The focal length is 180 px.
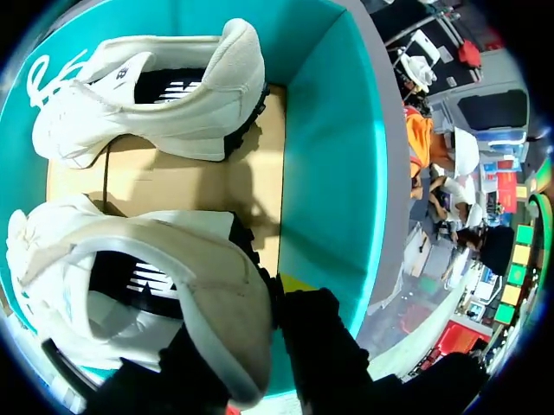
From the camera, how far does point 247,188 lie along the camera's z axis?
0.194 meters

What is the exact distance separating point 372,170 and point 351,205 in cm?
2.4

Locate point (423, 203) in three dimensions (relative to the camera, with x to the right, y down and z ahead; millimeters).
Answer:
(1294, -28, 1150)

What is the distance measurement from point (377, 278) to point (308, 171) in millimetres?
269

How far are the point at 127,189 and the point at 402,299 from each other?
2535 millimetres

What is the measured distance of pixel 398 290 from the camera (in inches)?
59.56

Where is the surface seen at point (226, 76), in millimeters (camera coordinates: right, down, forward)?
(-23, -68, 76)

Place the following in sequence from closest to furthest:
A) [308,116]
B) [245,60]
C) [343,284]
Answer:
[245,60]
[343,284]
[308,116]

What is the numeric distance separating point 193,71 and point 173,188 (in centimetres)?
12.0

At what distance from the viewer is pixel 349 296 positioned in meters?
0.091

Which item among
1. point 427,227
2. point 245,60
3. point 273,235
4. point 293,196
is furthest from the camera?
point 427,227

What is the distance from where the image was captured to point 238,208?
193mm

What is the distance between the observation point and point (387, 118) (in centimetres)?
26.3

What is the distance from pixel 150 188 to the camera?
16.3cm

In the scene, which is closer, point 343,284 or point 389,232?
point 343,284

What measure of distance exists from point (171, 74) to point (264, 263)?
0.729 feet

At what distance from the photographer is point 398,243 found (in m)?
0.291

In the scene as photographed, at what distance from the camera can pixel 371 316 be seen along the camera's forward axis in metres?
1.415

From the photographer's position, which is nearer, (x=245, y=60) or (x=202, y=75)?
(x=245, y=60)

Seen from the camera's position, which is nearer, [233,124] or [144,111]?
[144,111]

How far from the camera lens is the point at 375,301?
290 millimetres

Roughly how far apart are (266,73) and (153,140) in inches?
5.58

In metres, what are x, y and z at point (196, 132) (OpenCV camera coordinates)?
(-0.056, -0.055, 0.121)
